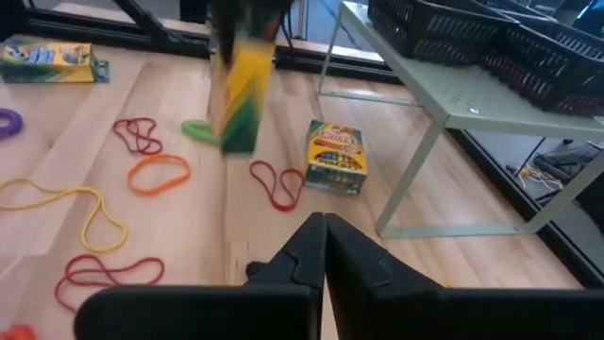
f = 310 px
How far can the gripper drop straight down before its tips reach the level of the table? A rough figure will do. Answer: ~16cm
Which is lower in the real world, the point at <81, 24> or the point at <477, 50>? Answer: The point at <81, 24>
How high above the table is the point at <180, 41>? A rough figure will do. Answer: ~2cm
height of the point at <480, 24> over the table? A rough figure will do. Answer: ~20cm
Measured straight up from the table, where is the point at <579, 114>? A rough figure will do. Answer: ~16cm
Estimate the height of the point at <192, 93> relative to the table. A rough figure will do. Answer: ~0cm
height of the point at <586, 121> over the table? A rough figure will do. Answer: ~15cm
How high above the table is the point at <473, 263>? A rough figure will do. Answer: ~0cm
